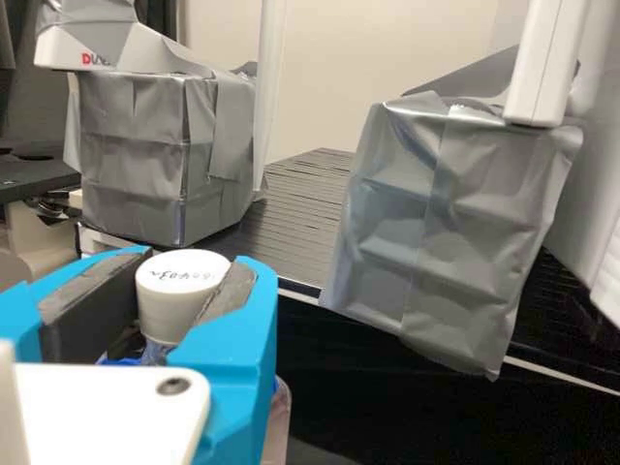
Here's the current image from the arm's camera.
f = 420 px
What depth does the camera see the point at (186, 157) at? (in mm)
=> ~271 mm
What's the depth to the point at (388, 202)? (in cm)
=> ~19.7 cm
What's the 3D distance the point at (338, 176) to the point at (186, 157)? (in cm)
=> ~32.8 cm
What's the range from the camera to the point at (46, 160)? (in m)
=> ~0.411 m
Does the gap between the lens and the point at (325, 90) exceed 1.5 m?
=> nope
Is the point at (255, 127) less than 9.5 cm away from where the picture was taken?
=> nope
